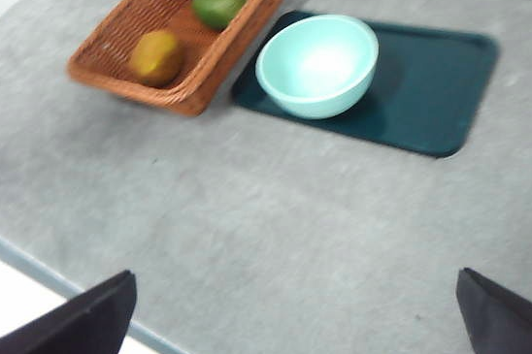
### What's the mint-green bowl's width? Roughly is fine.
5 inches.

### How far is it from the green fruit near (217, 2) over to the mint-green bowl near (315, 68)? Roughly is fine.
6 inches.

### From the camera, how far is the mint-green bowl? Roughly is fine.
19 inches.

